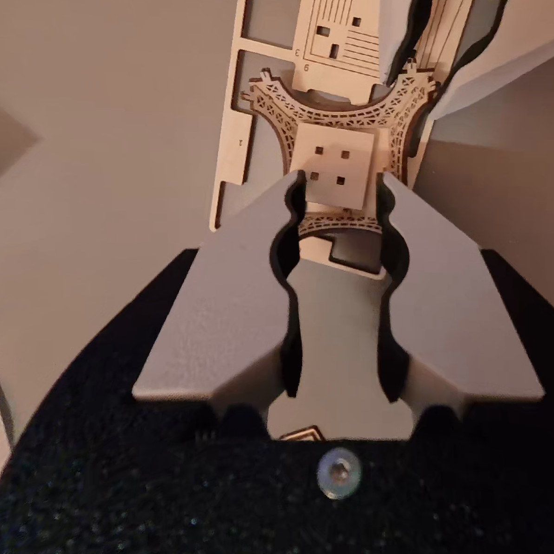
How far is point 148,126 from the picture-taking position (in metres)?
0.184

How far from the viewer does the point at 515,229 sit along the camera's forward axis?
151 millimetres

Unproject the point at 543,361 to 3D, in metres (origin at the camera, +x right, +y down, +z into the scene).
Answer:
(0.049, 0.015, 0.065)

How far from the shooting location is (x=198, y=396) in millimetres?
70

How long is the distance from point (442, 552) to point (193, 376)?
0.045 m

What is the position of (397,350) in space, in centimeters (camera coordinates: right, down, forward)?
(2.3, 1.3, 7.2)

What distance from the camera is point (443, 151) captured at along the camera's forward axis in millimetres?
147

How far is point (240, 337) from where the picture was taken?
0.256 feet

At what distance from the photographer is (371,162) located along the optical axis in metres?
0.146

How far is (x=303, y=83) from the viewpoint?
148 mm

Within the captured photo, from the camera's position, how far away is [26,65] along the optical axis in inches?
7.43

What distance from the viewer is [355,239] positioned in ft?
0.581

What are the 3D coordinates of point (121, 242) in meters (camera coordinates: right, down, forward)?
(-0.081, -0.022, 0.219)

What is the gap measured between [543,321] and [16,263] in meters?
0.266
